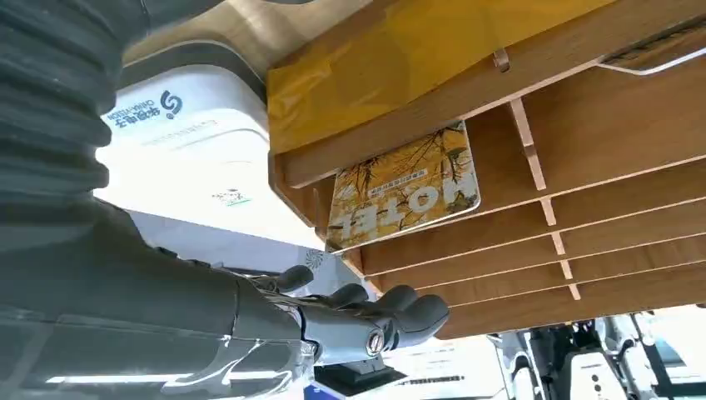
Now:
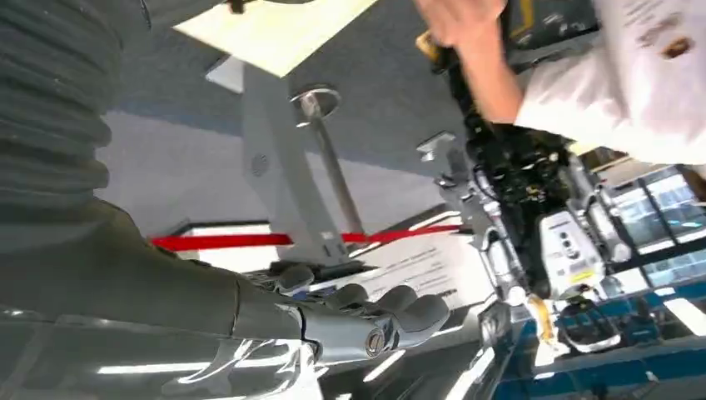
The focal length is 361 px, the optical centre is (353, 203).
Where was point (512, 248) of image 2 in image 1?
[539, 378]
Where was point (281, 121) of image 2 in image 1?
hidden
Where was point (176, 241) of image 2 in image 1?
hidden
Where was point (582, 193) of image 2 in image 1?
[618, 335]
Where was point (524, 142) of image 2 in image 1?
hidden
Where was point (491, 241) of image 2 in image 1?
[519, 366]
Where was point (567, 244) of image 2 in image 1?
[597, 388]
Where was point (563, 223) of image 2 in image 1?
[595, 365]
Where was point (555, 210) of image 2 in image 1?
[588, 349]
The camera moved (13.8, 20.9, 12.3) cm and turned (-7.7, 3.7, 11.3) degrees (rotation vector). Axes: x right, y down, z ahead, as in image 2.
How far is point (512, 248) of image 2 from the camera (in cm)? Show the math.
Same point in image 1: (539, 378)
Lens distortion: small
With the camera's turn undone = (539, 378) rotated by (7.7, -3.7, -11.3) degrees = (526, 284)
Disparity in y = 284 - 248 = 36 px
Pixels from centre = 284 - 203 = 81 px
Depth = (focal length × move down - pixels from centre × move ahead) / disparity = (361 × 20.9 - 81 × 12.3) / 36 = (7544.9 - 996.3) / 36 = 6548.6 / 36 = 181.9 cm
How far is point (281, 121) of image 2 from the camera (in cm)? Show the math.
Same point in image 1: hidden, so can't triangulate
Depth ≈ 148.4 cm
